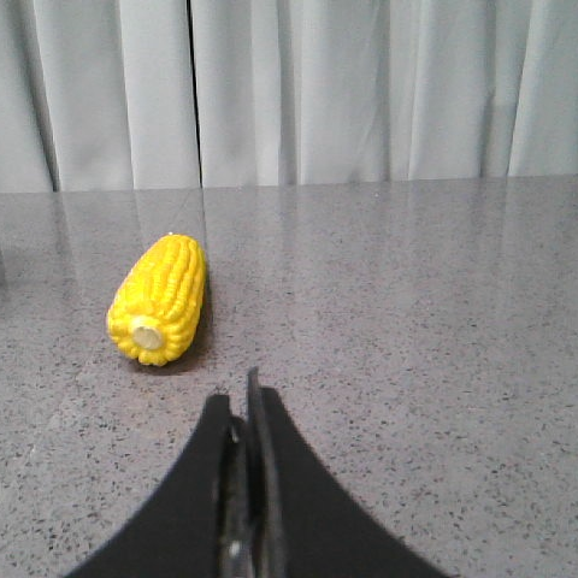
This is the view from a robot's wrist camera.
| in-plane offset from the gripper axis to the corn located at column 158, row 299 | Left: 5 centimeters, then down: 6 centimeters |
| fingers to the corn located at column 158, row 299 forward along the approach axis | 21 centimeters |
